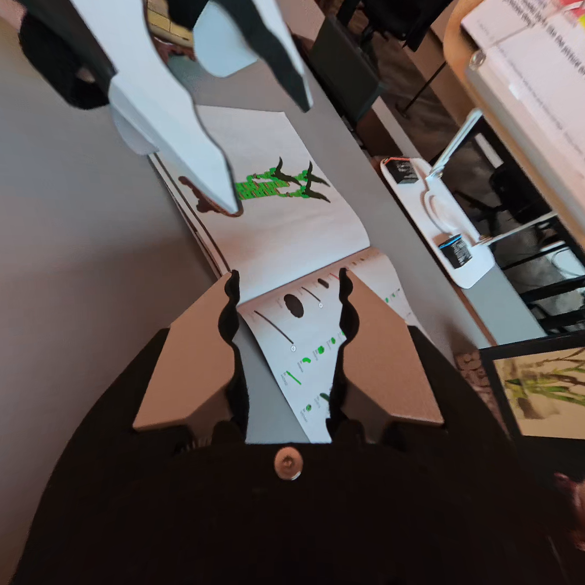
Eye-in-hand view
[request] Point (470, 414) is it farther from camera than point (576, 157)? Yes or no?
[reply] No
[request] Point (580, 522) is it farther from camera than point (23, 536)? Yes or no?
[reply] Yes
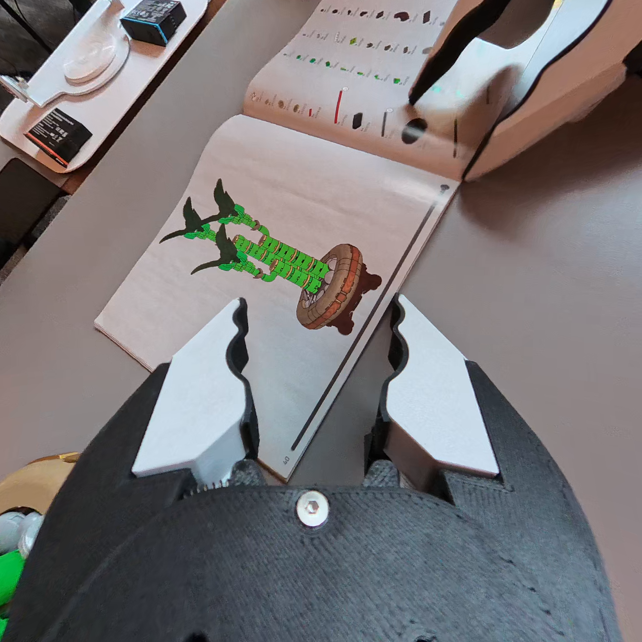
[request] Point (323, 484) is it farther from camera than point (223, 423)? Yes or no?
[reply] Yes
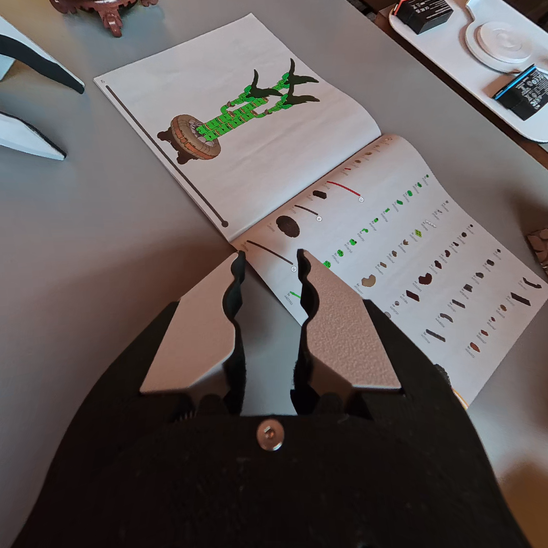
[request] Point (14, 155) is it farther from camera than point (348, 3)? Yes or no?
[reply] No
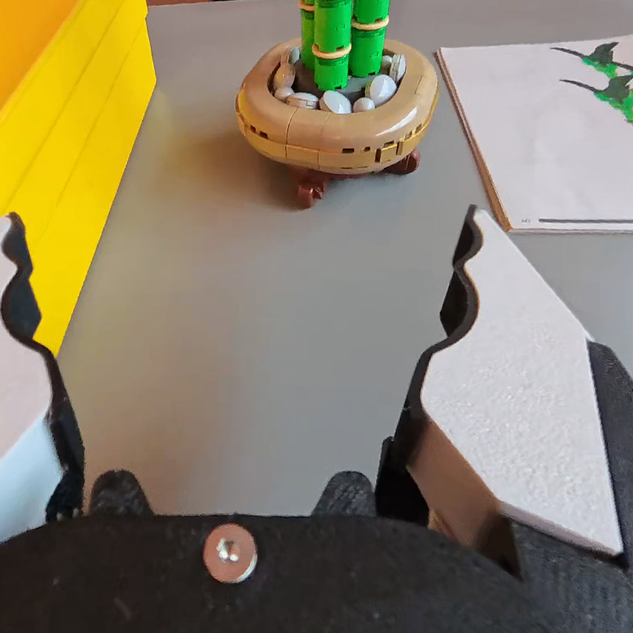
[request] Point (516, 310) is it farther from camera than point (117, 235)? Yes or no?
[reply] No
